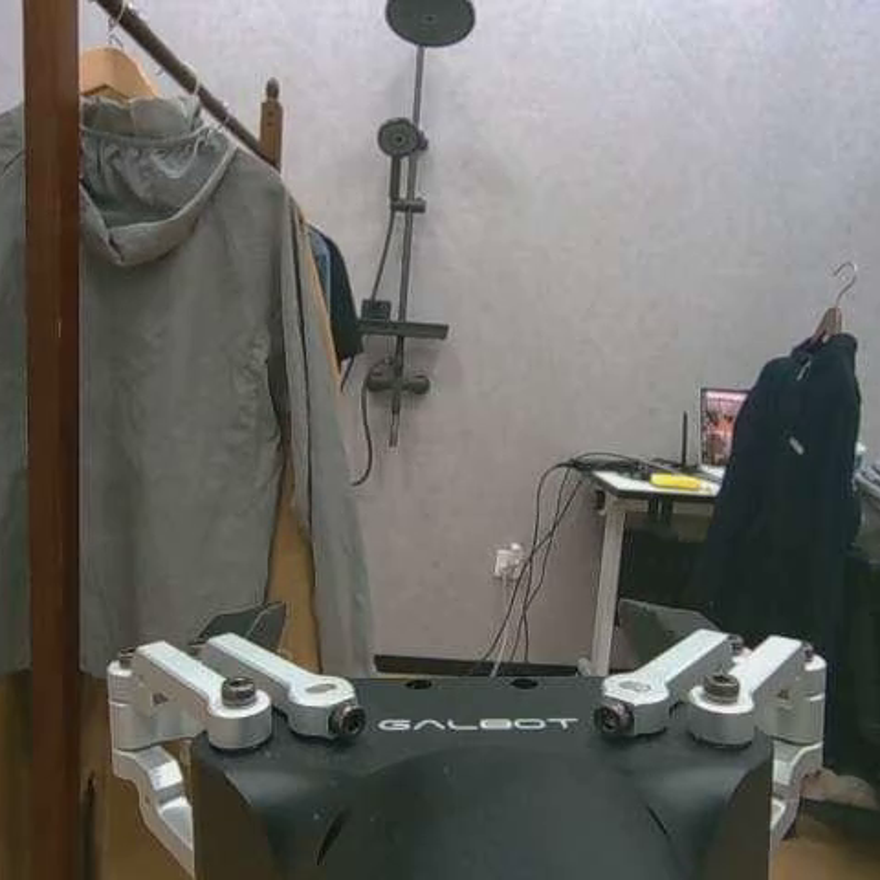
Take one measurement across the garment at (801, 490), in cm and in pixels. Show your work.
Actual size ≈ 22.7 cm
Edge pixels: (724, 477), (852, 499)
Size in pixels = √((852 − 724)² + (499 − 477)²) = 130 px
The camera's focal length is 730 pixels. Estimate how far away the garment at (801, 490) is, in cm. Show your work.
Depth = focal length × actual size ÷ size in pixels = 730 × 22.7 ÷ 130 = 127.5 cm
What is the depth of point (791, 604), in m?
1.324
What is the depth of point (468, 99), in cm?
213.9
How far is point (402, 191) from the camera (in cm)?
213.3
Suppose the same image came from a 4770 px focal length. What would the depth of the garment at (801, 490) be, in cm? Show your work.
Depth = focal length × actual size ÷ size in pixels = 4770 × 22.7 ÷ 130 = 832.9 cm
